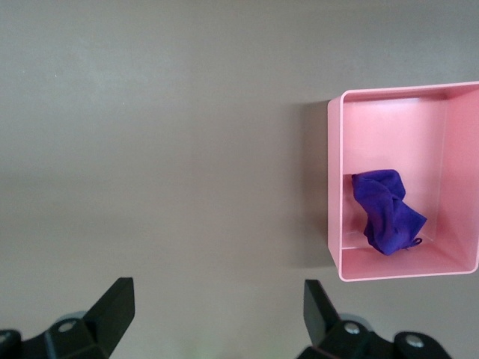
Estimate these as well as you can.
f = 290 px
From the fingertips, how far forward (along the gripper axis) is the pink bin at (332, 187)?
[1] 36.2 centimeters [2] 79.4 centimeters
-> 1
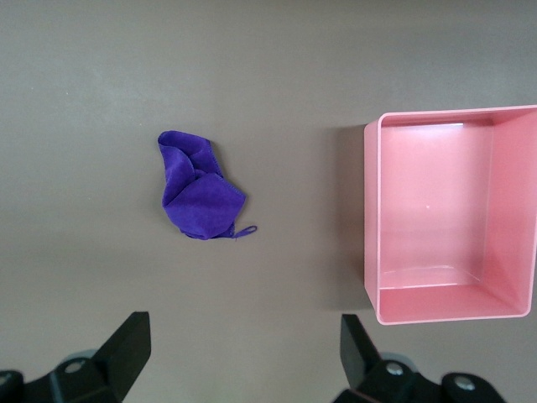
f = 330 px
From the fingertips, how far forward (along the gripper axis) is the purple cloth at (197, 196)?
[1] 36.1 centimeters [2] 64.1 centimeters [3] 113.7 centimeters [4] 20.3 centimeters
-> 1
